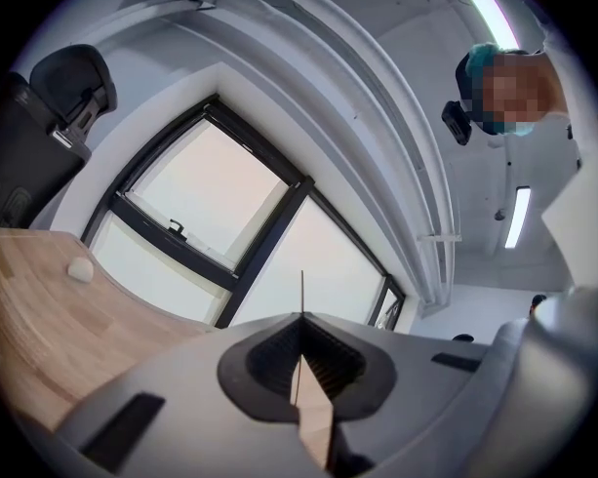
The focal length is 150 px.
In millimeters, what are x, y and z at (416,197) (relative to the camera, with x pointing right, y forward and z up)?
(864, 904, 312)

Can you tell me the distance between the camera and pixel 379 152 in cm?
80.3

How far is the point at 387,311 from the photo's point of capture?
2.20 meters

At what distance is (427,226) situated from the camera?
1.07 m

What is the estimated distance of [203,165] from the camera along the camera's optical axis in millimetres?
717

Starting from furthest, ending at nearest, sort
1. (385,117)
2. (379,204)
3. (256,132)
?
(379,204), (256,132), (385,117)

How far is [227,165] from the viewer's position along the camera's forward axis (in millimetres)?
794

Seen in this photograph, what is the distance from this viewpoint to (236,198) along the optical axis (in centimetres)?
83.1

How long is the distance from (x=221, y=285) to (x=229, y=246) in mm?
227

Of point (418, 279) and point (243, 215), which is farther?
point (418, 279)

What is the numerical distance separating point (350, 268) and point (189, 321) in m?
1.35

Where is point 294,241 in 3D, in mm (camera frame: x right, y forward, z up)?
(-35, 1059, -18)

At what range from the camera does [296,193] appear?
0.96m

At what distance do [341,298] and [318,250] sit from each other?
0.58 meters

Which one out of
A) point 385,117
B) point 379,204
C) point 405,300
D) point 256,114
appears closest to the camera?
point 385,117

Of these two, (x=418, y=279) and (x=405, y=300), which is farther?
(x=405, y=300)

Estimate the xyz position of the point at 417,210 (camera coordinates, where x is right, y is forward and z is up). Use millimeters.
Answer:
(949, 992, 237)

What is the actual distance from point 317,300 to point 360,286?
625 mm

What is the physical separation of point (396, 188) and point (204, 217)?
131.3cm

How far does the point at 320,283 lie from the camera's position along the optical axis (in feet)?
3.91

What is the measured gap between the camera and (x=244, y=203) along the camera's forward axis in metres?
0.86

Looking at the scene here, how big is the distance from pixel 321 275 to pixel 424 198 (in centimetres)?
103.9

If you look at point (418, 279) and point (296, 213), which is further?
point (418, 279)
